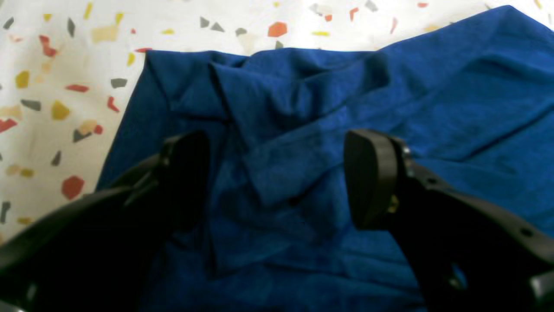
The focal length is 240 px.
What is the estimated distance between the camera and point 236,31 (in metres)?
0.17

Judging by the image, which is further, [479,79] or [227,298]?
[479,79]

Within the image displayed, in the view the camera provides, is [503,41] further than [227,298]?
Yes

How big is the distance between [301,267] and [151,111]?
13.9 centimetres

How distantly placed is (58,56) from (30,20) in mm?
35

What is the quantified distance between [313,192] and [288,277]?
0.175 feet

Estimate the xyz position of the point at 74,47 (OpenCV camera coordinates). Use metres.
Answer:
(-0.142, -0.076, 0.159)

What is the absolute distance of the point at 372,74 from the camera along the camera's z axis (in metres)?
0.16

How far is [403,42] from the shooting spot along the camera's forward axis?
0.555 ft

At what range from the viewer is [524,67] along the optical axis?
171mm

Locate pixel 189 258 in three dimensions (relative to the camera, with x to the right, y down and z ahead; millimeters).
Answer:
(-54, 59, 138)

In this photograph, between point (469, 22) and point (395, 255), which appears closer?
point (395, 255)

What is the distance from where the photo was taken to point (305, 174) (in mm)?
152

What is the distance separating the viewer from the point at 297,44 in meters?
0.17

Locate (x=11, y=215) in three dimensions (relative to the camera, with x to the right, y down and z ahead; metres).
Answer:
(-0.167, 0.035, 0.142)

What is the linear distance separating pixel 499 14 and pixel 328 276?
23.5 centimetres

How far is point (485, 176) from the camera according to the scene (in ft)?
0.52

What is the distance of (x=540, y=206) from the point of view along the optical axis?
0.515 feet

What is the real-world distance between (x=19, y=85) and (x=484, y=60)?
1.061 ft

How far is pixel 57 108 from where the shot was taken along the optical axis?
0.15m

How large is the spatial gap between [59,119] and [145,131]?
2.21 inches
